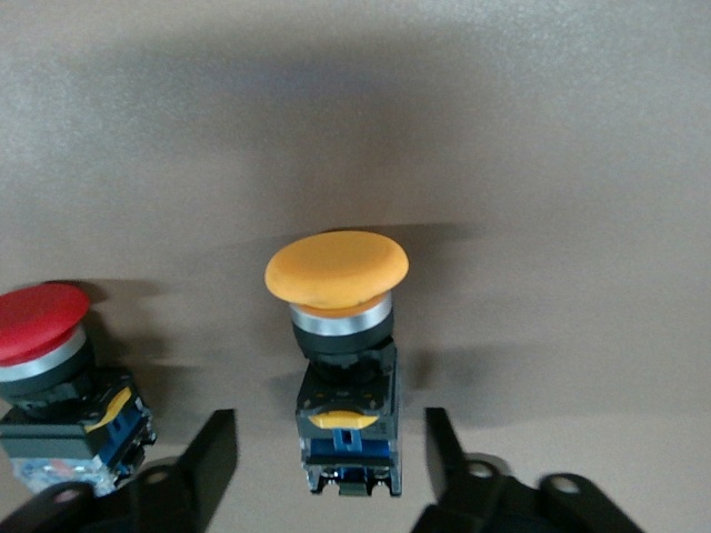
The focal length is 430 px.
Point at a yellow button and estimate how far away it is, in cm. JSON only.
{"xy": [334, 269], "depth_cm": 11.3}
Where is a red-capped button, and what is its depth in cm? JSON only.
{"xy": [40, 315], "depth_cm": 13.4}
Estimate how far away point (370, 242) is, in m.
0.124
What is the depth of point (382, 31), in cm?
11.0
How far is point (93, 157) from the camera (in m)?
0.131
